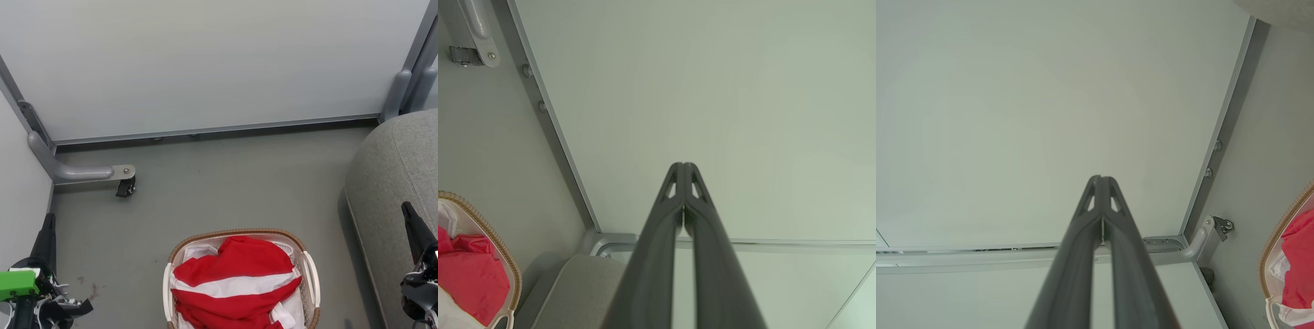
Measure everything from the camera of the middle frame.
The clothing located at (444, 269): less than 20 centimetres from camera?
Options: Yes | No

No

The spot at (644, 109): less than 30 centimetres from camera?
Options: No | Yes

No

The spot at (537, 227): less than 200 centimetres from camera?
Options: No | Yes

Yes

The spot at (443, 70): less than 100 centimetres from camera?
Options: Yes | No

Yes

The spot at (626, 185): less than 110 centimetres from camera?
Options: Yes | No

Yes

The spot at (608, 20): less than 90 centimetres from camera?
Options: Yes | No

Yes

